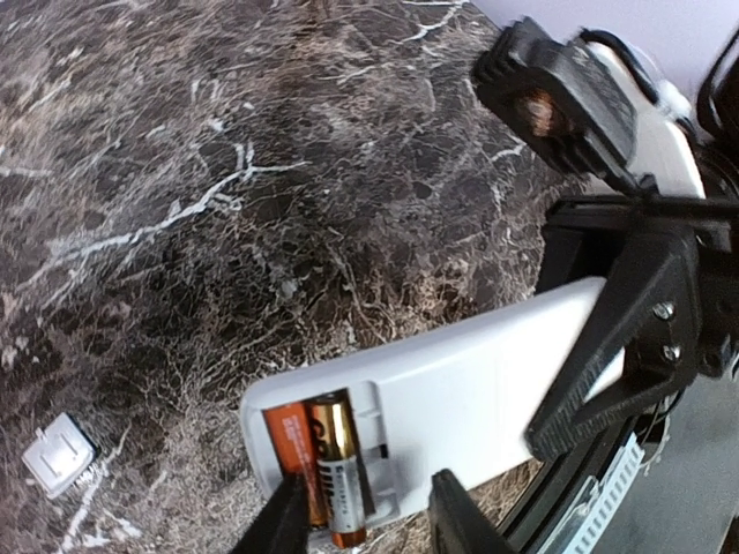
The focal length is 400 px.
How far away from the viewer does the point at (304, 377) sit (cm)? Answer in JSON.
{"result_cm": 9}
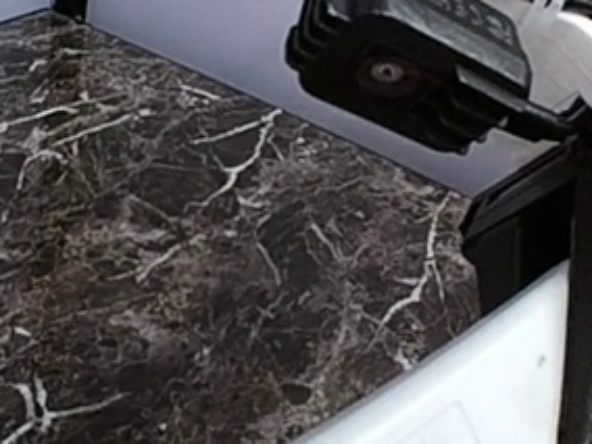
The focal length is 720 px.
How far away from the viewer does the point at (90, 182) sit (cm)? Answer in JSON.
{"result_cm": 50}
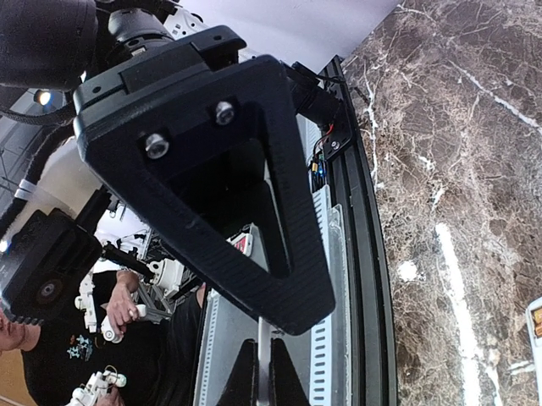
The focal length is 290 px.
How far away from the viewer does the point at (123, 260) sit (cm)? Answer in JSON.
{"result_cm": 92}
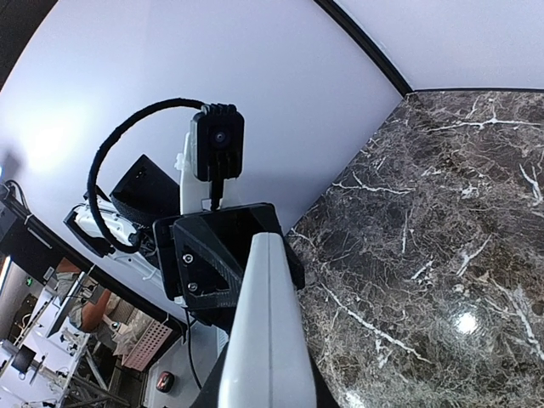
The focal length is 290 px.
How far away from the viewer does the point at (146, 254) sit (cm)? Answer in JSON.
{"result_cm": 34}
